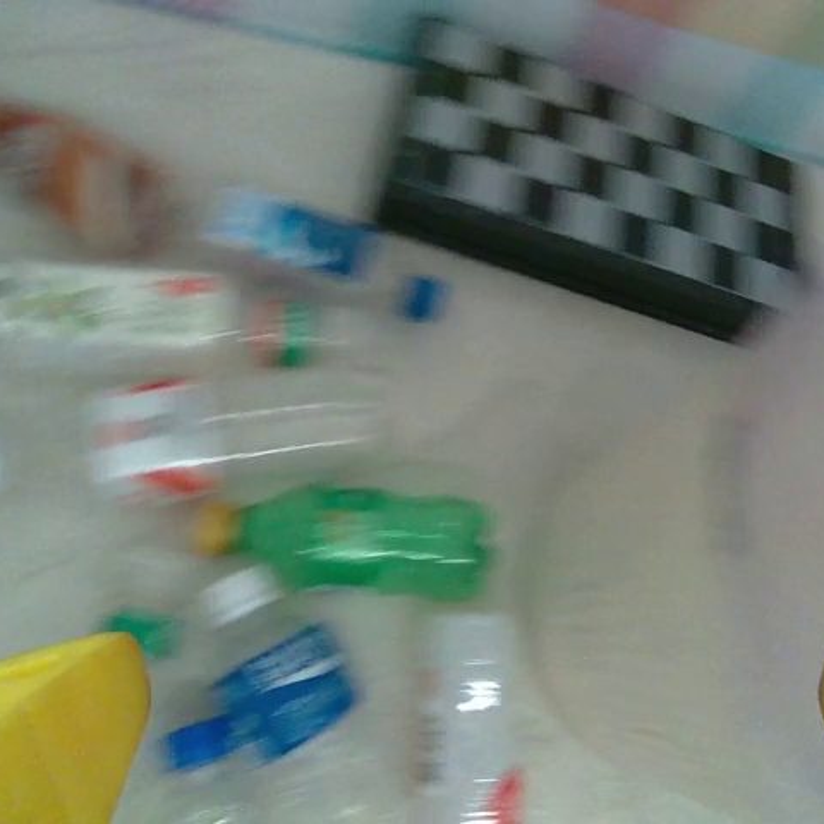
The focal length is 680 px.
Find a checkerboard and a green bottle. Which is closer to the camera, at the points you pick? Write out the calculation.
Checkerboard: at (531, 167), depth ~ 50.1 cm
Green bottle: at (321, 536), depth ~ 35.2 cm
Depths: 35.2 < 50.1
Closer to the camera: green bottle
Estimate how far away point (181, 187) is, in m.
0.449
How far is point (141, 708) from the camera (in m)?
0.094
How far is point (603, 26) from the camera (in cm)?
54.7
